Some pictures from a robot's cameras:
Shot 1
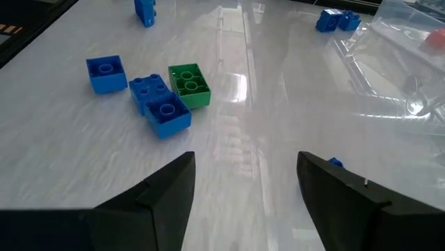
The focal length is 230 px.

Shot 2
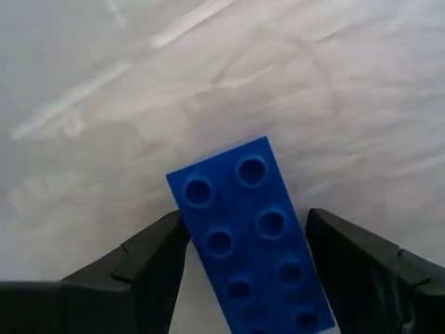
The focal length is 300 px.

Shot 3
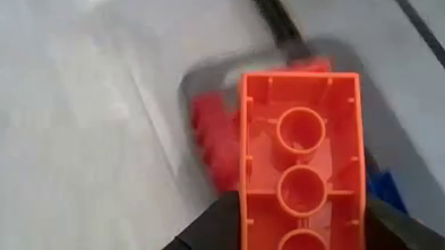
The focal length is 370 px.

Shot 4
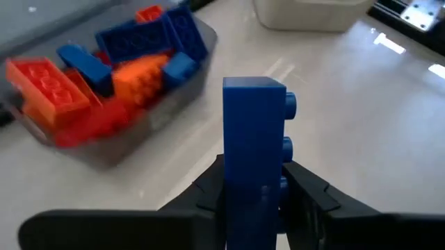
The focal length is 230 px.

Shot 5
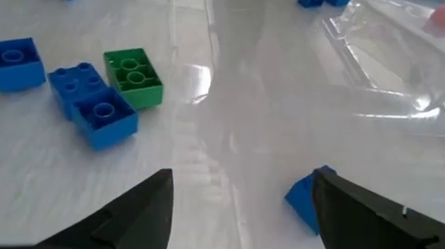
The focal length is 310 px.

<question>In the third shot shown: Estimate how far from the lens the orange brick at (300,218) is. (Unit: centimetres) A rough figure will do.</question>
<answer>The z-distance from the camera to the orange brick at (300,218) is 9 centimetres.</answer>
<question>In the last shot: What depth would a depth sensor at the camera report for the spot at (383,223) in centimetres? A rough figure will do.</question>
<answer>The spot at (383,223) has a depth from the camera of 7 centimetres.</answer>
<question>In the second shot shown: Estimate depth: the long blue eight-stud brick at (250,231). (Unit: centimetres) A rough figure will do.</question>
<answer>The depth of the long blue eight-stud brick at (250,231) is 9 centimetres.</answer>
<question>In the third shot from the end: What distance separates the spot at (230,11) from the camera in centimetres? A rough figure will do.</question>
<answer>The range from the camera to the spot at (230,11) is 38 centimetres.</answer>
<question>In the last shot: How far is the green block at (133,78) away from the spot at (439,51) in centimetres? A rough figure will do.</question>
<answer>The real-world distance between the green block at (133,78) and the spot at (439,51) is approximately 42 centimetres.</answer>
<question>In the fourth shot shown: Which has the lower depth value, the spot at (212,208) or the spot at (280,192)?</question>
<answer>Of the spot at (212,208) and the spot at (280,192), the shallower in depth is the spot at (212,208).</answer>
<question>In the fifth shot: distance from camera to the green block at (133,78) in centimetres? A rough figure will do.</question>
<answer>The estimated depth of the green block at (133,78) from the camera is 23 centimetres.</answer>
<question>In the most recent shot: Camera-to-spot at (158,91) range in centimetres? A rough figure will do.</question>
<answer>Relative to the camera, the spot at (158,91) sits at a depth of 22 centimetres.</answer>
